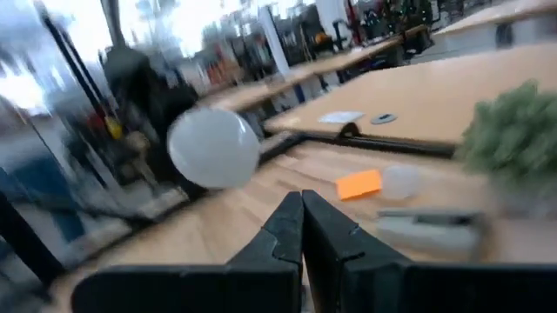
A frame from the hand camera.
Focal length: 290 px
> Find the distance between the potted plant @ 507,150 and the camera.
28.5 cm
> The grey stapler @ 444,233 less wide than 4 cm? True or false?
False
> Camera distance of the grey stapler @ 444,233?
32.2 cm
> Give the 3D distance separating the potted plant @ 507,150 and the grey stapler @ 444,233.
10.9 cm
